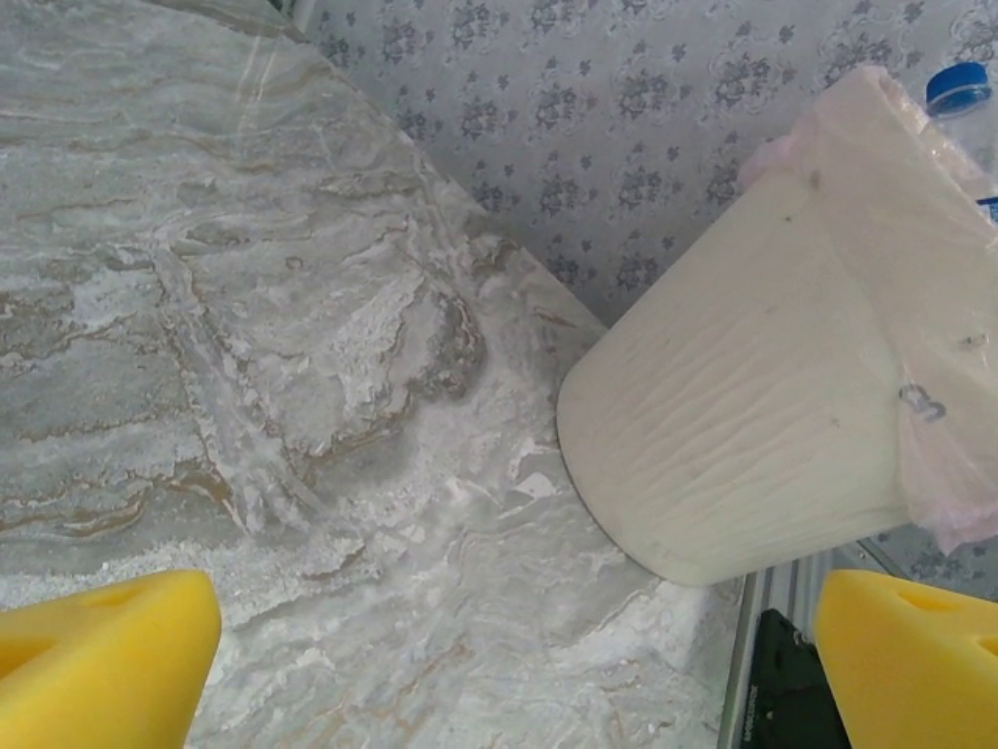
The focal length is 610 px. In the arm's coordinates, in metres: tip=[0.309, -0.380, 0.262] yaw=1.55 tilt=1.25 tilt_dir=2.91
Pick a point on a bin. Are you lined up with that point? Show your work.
Bin: pixel (749, 404)
Spot straight below the gripper: below the picture
Offset right in the picture ≈ 0.212 m
Offset up in the picture ≈ 0.192 m
Picture right, in the arm's axes = (cos(yaw), sin(yaw)) = (cos(1.55), sin(1.55)) = (0.021, 1.000)
Picture up, in the arm's axes = (-sin(yaw), cos(yaw)) = (-1.000, 0.021)
Move = offset right · picture right + offset up · picture up = 0.212 · (0.021, 1.000) + 0.192 · (-1.000, 0.021) = (-0.188, 0.216) m
Target = tip + move = (0.309, -0.380) + (-0.188, 0.216) = (0.121, -0.164) m
Distance to move = √((-0.188)² + 0.216²) = 0.286 m
Lined up (within 0.02 m)? 0.286 ≥ 0.02, so no
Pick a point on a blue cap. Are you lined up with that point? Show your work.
Blue cap: pixel (955, 86)
Spot straight below the gripper: below the picture
Offset right in the picture ≈ 0.256 m
Offset up in the picture ≈ 0.340 m
Picture right, in the arm's axes = (cos(yaw), sin(yaw)) = (cos(1.55), sin(1.55)) = (0.021, 1.000)
Picture up, in the arm's axes = (-sin(yaw), cos(yaw)) = (-1.000, 0.021)
Move = offset right · picture right + offset up · picture up = 0.256 · (0.021, 1.000) + 0.340 · (-1.000, 0.021) = (-0.335, 0.263) m
Target = tip + move = (0.309, -0.380) + (-0.335, 0.263) = (-0.026, -0.117) m
Distance to move = √((-0.335)² + 0.263²) = 0.426 m
Lined up (within 0.02 m)? 0.426 ≥ 0.02, so no
